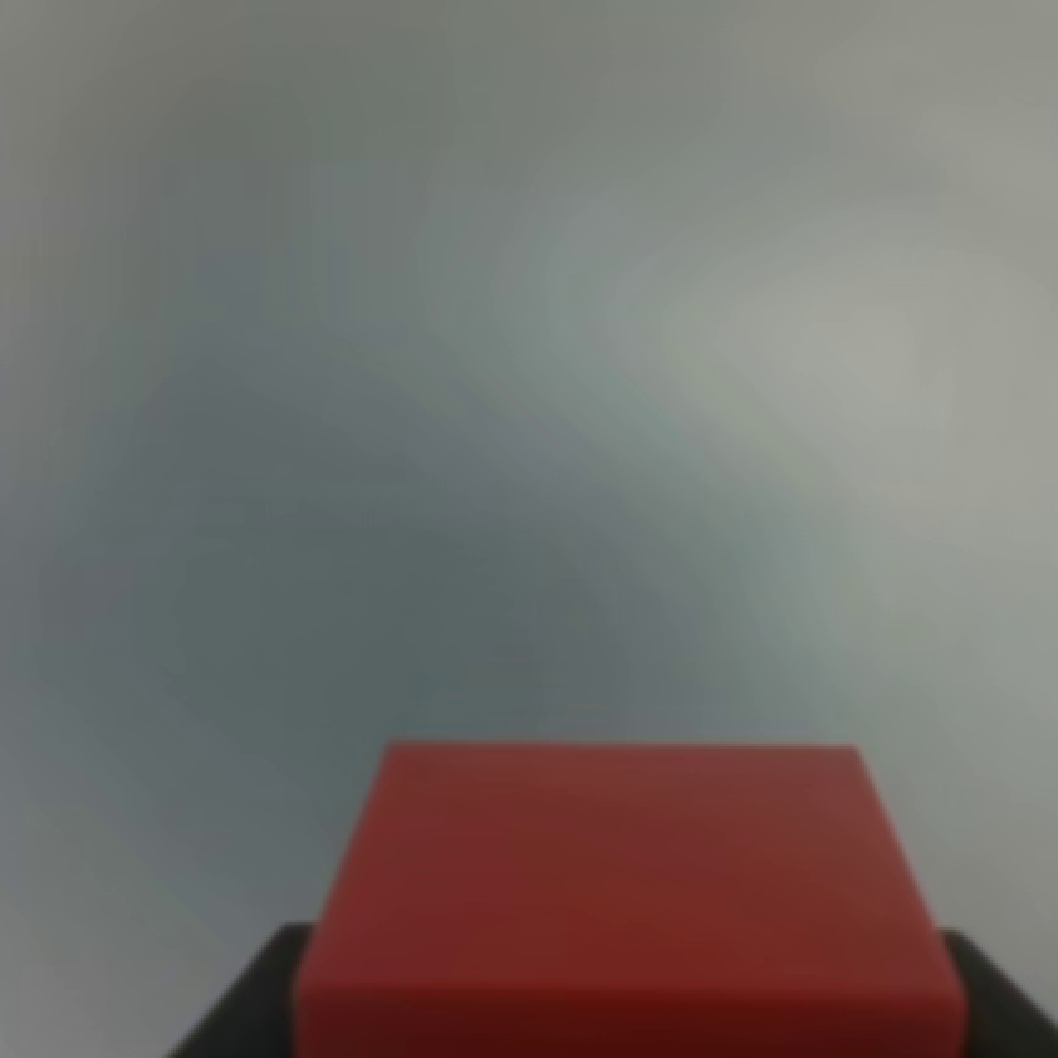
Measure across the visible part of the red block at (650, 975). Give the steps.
Real size: about 4.1 cm
Opposite edges: (300, 975), (953, 975)
Size in the image = 953 - 300 = 653 px
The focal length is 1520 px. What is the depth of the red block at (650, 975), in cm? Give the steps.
Distance from the camera = focal length * real size / size in the image = 1520 * 4.1 / 653 = 9.5 cm
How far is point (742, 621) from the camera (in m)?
0.237
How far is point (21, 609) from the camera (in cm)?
23.5
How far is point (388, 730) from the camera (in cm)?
24.1
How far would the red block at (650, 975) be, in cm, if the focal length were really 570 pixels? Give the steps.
Distance from the camera = focal length * real size / size in the image = 570 * 4.1 / 653 = 3.6 cm
